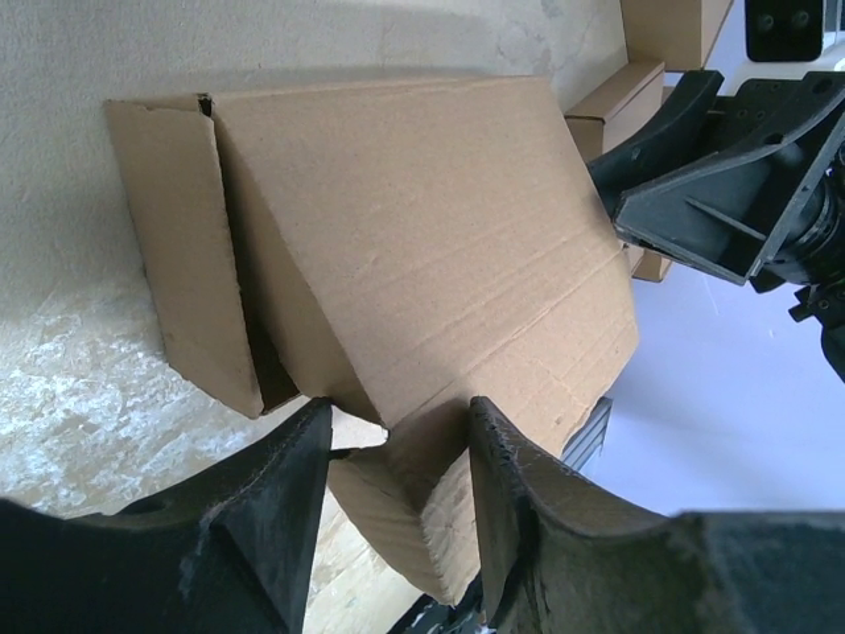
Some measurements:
Please estimate the fingertips' distance from the box @ (394,250).
approximately 4.5cm

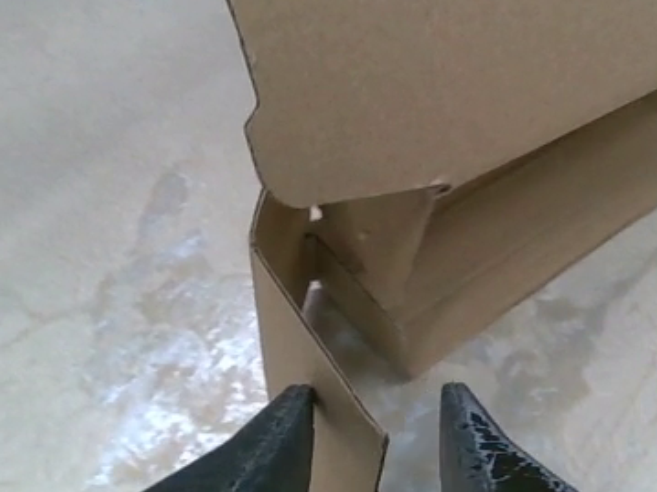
Please estimate the fingertips' distance from the cardboard @ (452,0).
approximately 8.0cm

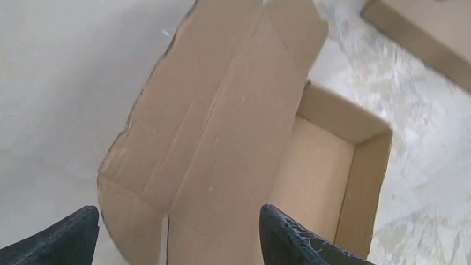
Please estimate the fingertips' distance from the box @ (204,148).
approximately 7.0cm

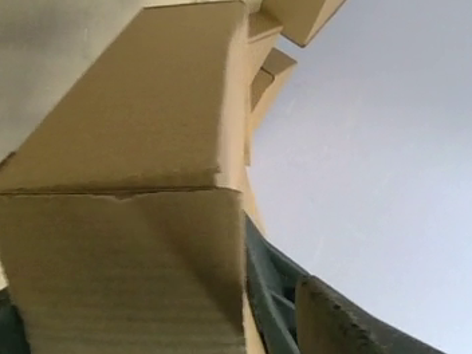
Please estimate the fingertips' distance from the cardboard @ (114,213).
approximately 5.0cm

